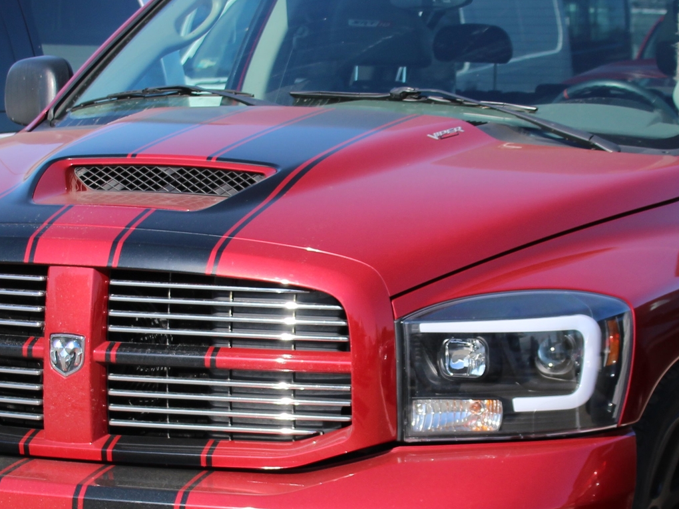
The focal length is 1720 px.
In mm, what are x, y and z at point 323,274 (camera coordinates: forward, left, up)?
(3280, 31, -38)

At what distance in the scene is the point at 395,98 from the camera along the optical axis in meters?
4.42

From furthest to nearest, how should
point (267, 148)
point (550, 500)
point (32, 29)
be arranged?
point (32, 29), point (267, 148), point (550, 500)

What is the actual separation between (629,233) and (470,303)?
55 centimetres

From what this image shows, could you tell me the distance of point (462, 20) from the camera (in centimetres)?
462

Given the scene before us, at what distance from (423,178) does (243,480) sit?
0.81 meters

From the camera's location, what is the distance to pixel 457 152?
12.9ft

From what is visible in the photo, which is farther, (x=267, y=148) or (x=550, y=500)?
(x=267, y=148)

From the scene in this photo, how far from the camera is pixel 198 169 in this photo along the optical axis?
3.70 m

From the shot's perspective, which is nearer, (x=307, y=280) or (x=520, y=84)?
(x=307, y=280)

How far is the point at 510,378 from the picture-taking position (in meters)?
3.31

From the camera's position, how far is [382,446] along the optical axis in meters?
3.29

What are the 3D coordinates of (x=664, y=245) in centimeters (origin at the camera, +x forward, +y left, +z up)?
(374, -71, 2)

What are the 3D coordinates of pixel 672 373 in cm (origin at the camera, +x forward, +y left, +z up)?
(366, -71, -26)

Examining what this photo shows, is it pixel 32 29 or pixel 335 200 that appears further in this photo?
pixel 32 29

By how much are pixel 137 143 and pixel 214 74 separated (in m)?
1.01

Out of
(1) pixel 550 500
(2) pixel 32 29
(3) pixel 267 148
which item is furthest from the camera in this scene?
(2) pixel 32 29

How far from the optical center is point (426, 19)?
4662 mm

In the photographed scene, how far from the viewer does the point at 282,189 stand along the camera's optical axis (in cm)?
356

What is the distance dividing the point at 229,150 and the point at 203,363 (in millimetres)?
639

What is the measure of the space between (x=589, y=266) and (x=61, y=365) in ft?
3.57

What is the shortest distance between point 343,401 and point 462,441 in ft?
0.80

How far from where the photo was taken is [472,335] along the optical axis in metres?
3.31
